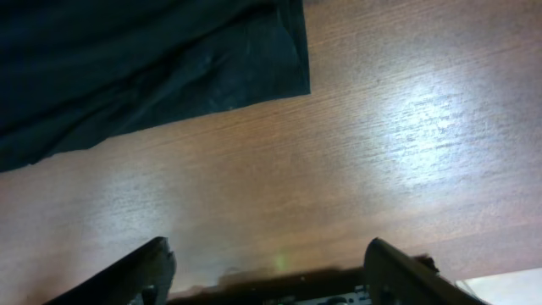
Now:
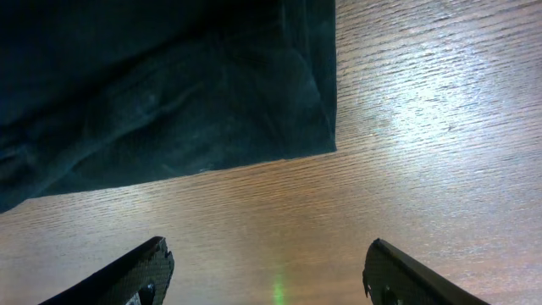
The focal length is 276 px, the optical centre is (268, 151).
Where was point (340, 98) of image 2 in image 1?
[311, 61]
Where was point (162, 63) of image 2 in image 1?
[216, 37]
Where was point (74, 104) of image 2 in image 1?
[163, 63]
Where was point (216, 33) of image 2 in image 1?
[245, 21]
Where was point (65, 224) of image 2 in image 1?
[129, 165]
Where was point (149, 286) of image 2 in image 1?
on the gripper
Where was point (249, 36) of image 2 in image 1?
[261, 22]
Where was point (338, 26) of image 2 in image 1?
[306, 19]
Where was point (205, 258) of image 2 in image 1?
[224, 200]
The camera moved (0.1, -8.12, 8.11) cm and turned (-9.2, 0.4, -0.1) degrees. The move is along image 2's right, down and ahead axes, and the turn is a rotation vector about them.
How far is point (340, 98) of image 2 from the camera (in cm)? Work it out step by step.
Match in image 1: (311, 61)
Lens distortion: small
Without the rotation = (311, 61) rotated by (9.2, -0.4, 0.1) degrees = (312, 9)
Shift in y = 9 - 98 = -89 px
Pixels from centre = 9 - 151 = -142 px
Depth = (focal length * move down - pixels from centre * move ahead) / shift = (276 * (-8.12) - (-142) * 8.11) / (-89) = (-2241.12 - (-1151.62)) / (-89) = -1089.5 / (-89) = 12.2 cm
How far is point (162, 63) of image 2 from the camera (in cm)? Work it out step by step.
Match in image 1: (216, 37)
Lens distortion: small
Without the rotation = (216, 37) rotated by (9.2, -0.4, 0.1) degrees = (210, -19)
Shift in y = -19 - 63 = -82 px
Pixels from centre = -19 - 151 = -170 px
Depth = (focal length * move down - pixels from centre * move ahead) / shift = (276 * (-8.12) - (-170) * 8.11) / (-82) = (-2241.12 - (-1378.7)) / (-82) = -862.42 / (-82) = 10.5 cm
